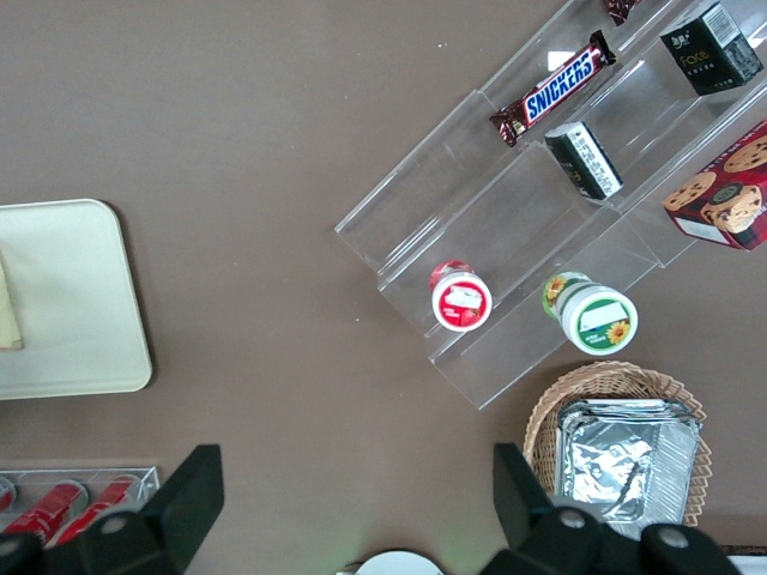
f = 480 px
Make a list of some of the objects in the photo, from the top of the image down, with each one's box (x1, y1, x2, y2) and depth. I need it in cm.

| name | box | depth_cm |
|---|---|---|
| clear plastic bin | [337, 0, 767, 407] | 56.8 |
| chocolate bar | [490, 31, 615, 146] | 47.4 |
| small black box | [545, 122, 622, 200] | 41.5 |
| white and red cup | [430, 260, 493, 332] | 38.2 |
| white tub with green label | [543, 272, 638, 356] | 35.0 |
| wicker basket | [524, 362, 712, 526] | 60.8 |

